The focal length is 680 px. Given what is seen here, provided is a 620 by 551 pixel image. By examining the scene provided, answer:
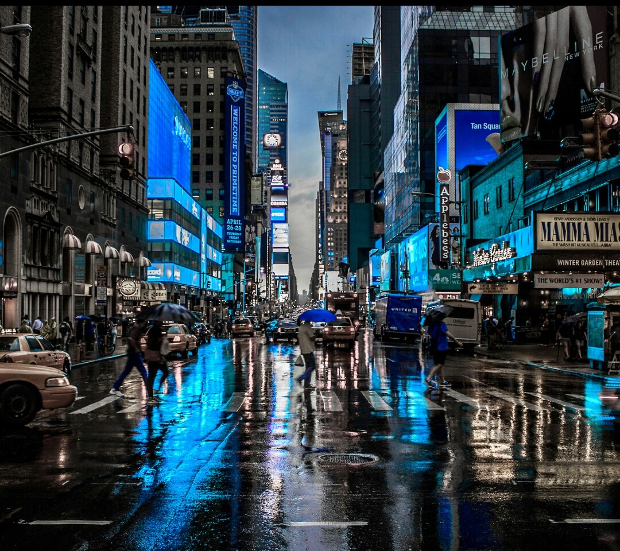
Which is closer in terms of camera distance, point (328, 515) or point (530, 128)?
point (328, 515)

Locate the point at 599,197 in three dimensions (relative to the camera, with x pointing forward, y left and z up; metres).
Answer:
(37.06, -15.68, 4.21)

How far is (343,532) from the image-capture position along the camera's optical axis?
639cm

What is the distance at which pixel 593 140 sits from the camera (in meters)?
14.6

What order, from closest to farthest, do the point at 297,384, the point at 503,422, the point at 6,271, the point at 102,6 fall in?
the point at 503,422, the point at 297,384, the point at 6,271, the point at 102,6

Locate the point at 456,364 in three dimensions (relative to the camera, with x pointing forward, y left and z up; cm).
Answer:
(2962, -636, -384)

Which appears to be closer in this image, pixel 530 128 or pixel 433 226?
pixel 530 128

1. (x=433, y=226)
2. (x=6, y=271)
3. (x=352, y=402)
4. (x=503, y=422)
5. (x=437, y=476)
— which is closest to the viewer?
(x=437, y=476)

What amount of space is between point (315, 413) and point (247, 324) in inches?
1951

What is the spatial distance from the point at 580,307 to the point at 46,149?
35844 mm

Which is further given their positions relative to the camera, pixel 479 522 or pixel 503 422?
pixel 503 422

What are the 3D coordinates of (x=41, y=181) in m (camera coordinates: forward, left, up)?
(43.75, 17.17, 6.01)

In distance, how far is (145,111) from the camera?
240 feet

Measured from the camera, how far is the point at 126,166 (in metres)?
18.9

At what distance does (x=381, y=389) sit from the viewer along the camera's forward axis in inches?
747

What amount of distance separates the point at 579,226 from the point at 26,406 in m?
26.9

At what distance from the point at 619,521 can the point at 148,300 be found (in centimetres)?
5249

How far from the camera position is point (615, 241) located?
31.5 meters

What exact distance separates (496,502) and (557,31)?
4688cm

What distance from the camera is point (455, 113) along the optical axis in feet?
261

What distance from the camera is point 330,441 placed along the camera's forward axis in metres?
11.1

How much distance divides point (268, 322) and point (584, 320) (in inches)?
1208

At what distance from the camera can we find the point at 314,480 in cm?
852
